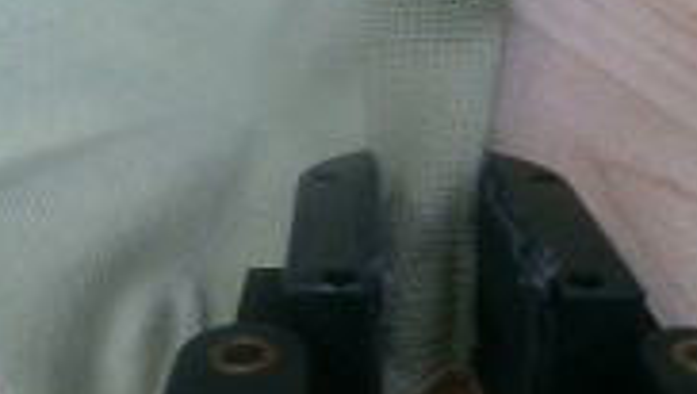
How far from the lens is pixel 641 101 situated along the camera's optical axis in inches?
4.72

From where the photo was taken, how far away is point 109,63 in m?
0.104

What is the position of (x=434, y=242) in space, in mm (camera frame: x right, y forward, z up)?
(10, 93, -5)

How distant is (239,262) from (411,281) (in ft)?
0.068

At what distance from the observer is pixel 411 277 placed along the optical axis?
93mm

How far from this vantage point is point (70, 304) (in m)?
0.095

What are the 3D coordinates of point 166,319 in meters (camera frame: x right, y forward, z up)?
(-0.021, 0.097, -0.014)

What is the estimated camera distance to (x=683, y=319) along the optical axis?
0.365ft

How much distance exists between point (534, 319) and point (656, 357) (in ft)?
0.035

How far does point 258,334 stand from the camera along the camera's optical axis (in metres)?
0.072

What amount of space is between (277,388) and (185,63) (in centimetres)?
5.2

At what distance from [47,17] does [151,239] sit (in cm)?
3.8

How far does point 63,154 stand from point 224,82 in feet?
0.070

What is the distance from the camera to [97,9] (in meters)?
0.112

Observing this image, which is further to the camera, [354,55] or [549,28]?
[549,28]

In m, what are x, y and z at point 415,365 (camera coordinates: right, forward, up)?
(0.007, 0.092, -0.019)

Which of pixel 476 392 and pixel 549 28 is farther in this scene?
pixel 549 28

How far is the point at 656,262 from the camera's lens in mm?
114

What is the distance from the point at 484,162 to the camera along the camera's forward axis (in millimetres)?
95

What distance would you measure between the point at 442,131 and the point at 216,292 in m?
0.032
